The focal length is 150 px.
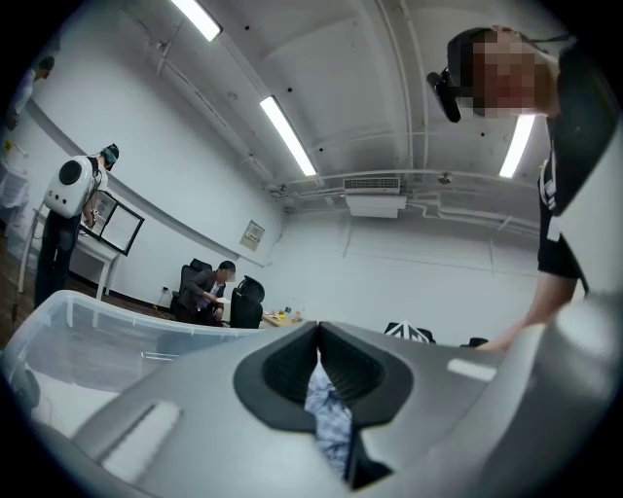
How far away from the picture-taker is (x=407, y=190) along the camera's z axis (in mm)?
2056

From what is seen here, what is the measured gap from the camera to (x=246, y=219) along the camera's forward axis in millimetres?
2841

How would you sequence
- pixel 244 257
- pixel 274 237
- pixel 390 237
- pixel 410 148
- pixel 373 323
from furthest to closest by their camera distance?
pixel 274 237 → pixel 244 257 → pixel 390 237 → pixel 373 323 → pixel 410 148

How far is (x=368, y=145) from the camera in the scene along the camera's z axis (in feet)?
6.327

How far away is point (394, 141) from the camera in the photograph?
1714 mm

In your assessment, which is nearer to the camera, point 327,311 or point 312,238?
point 327,311

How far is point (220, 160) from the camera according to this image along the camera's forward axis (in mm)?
2122

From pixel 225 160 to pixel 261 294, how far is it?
2554 mm

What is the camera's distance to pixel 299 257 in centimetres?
308.8

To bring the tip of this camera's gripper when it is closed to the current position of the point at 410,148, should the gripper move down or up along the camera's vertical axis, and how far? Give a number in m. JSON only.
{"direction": "up", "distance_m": 1.429}

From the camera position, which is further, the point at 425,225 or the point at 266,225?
the point at 266,225

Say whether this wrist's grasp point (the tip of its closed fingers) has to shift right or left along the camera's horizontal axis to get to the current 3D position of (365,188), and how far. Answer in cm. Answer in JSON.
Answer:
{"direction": "right", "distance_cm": 76.2}

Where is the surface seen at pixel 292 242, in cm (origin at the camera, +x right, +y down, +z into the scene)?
(-52.2, -12.0, 334.0)

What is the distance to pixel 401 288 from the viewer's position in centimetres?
208.0

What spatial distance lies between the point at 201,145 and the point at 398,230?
376.6 centimetres

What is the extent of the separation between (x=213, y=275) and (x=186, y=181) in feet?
5.300

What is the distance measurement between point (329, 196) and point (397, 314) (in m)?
2.508

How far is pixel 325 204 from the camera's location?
332.9 cm

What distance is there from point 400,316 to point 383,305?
0.315 metres

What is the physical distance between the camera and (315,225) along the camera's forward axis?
129.22 inches

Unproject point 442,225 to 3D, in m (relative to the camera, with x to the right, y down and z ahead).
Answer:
(2.292, -0.410, 2.142)

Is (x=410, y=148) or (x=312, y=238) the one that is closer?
(x=410, y=148)

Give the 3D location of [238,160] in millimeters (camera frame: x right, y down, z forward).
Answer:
(-1483, -1716, 2417)

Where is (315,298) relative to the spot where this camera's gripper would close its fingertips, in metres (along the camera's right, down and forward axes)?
(0.004, 0.857, 2.453)

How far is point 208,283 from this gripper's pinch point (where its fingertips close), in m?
1.871

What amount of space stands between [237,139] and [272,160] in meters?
0.776

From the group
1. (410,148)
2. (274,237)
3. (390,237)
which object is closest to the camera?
(410,148)
